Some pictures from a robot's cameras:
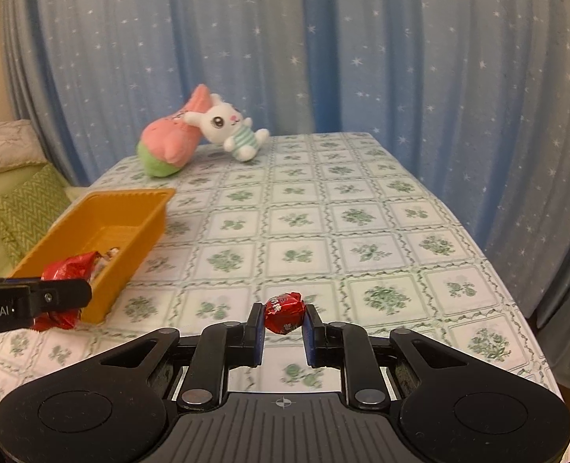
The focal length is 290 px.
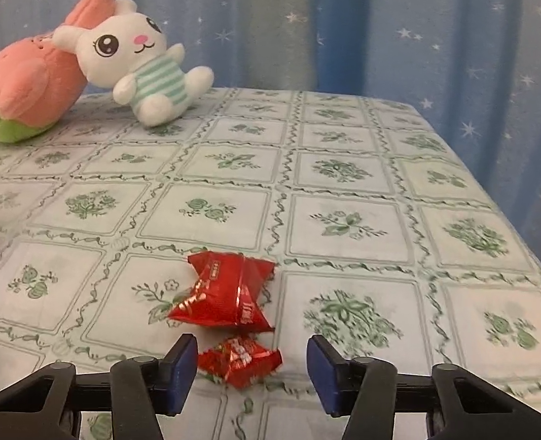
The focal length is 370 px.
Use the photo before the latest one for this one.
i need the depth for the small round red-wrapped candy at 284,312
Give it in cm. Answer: 12.9 centimeters.
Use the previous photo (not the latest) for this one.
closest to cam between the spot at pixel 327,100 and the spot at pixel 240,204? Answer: The spot at pixel 240,204.
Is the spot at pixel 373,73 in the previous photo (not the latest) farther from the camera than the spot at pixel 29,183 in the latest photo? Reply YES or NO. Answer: YES.
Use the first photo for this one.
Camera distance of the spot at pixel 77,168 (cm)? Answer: 125.9 centimeters.
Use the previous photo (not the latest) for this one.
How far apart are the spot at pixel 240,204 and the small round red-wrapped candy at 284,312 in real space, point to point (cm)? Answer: 40.6 centimeters.
